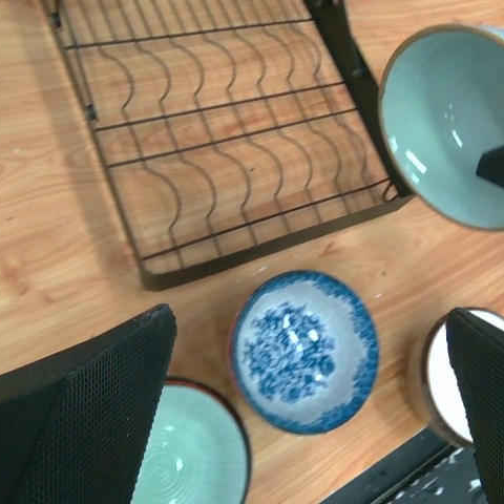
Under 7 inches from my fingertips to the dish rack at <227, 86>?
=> no
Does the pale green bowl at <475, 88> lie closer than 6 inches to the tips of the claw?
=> no
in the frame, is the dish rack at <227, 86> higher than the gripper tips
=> yes
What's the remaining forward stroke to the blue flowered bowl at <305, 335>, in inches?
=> roughly 4.4 inches
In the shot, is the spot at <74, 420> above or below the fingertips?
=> below
